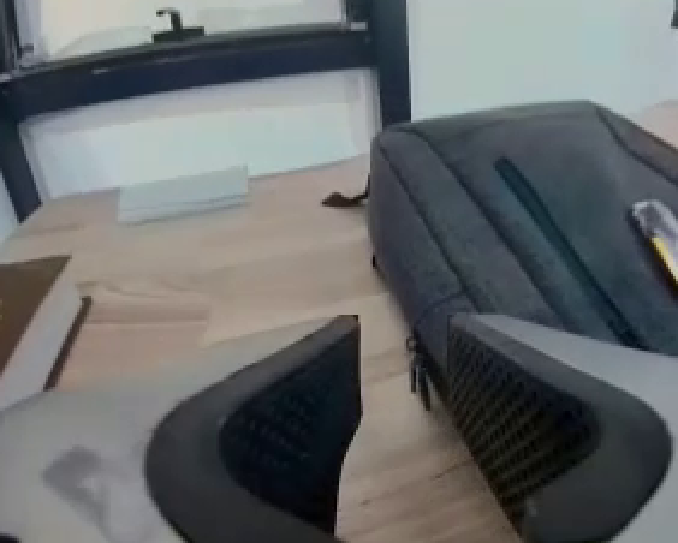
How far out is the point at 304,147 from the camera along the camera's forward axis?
2.729 feet

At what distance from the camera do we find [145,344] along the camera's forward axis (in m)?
0.275

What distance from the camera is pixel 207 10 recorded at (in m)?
0.638

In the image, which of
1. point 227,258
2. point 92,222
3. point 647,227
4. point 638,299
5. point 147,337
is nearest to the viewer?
point 638,299

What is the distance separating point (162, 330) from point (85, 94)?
681 millimetres

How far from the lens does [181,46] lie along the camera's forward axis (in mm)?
634

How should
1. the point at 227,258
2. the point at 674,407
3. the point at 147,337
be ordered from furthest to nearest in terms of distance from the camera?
the point at 227,258
the point at 147,337
the point at 674,407

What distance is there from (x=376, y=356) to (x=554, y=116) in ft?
0.861

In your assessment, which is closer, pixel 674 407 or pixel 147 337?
pixel 674 407

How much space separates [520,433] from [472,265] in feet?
0.415

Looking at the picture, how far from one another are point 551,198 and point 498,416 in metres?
0.185

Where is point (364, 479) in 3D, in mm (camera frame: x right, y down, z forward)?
(10, 106, 187)

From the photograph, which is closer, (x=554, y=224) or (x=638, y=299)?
(x=638, y=299)

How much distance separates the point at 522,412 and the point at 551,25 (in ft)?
3.436

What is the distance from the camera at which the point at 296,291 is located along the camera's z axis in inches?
12.09

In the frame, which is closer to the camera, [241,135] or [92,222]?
[92,222]

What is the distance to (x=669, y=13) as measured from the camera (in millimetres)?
675

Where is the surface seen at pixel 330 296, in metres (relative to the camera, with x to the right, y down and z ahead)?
(-0.007, 0.020, 0.296)

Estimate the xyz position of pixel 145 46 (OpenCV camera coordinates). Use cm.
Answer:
(-43.1, -43.6, 63.3)

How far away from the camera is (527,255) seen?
0.193 m

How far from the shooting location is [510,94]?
81.0 cm

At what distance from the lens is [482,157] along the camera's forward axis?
239 mm

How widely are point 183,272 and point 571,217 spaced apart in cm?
32.4
